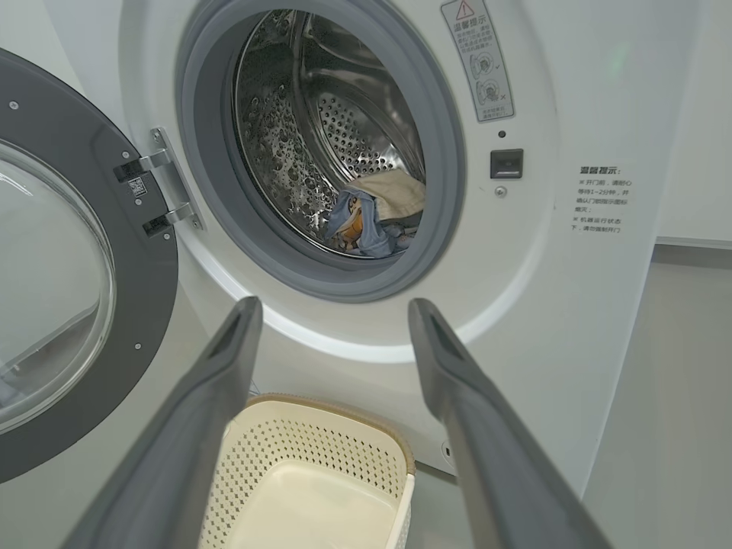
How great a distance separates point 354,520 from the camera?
1.621ft

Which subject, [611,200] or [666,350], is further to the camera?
[666,350]

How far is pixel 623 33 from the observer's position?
192 mm

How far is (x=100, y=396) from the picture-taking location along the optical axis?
1.296 ft

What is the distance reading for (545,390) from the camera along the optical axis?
1.134ft

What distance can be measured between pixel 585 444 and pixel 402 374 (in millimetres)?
175

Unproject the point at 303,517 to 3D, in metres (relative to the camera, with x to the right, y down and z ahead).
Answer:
(-0.087, 0.333, 0.506)

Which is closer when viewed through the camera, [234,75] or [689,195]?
[234,75]

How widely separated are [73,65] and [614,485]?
80.1 centimetres

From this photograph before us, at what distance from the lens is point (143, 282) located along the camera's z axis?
417mm

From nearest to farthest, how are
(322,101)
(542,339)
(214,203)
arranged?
(542,339), (214,203), (322,101)

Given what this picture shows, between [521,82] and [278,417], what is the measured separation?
0.479 m

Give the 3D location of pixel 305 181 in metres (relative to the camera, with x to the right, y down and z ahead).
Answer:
(-0.109, -0.166, 0.657)

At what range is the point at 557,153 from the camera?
237 millimetres

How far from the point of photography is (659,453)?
520mm

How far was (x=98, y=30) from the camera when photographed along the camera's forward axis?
31.9 cm

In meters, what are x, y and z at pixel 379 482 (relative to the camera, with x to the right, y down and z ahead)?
(0.016, 0.274, 0.502)

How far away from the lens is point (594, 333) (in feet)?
0.964

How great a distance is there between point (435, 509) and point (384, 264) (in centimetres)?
33.4

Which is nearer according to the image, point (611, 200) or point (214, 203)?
point (611, 200)

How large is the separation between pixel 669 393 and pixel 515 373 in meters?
0.399

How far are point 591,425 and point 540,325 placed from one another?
116mm

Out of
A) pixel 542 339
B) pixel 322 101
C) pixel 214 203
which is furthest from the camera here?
pixel 322 101
